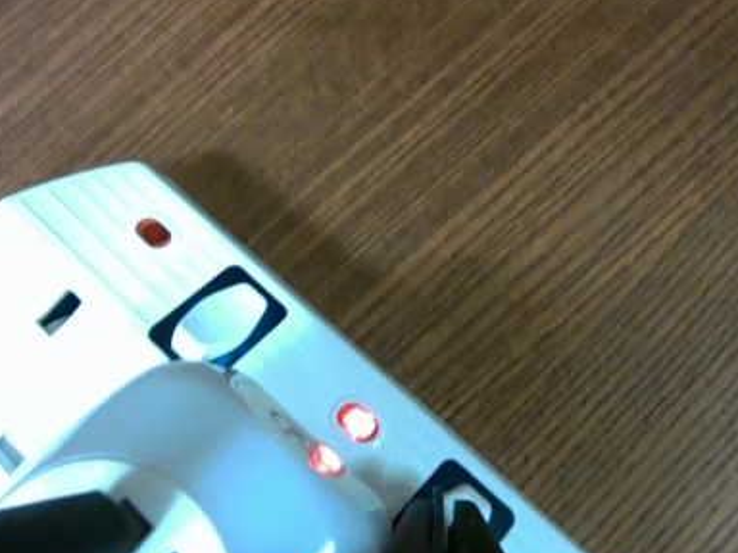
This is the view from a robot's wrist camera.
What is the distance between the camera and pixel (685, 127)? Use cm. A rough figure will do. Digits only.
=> 13
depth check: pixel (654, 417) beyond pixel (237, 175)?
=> nope
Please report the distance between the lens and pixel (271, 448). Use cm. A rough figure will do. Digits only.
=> 8
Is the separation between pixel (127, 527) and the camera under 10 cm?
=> yep
